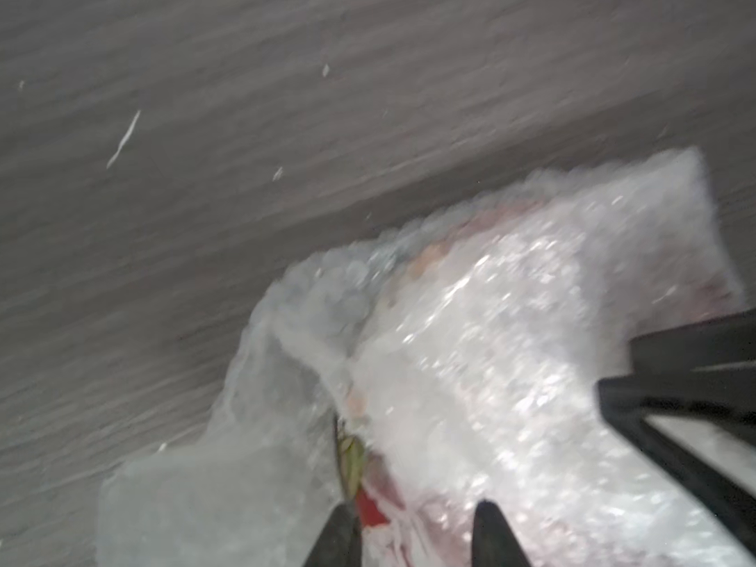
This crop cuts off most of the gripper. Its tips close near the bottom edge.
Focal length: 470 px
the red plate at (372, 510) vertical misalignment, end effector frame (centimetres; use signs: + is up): -4.7
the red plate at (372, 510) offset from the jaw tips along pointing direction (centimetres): 4.2
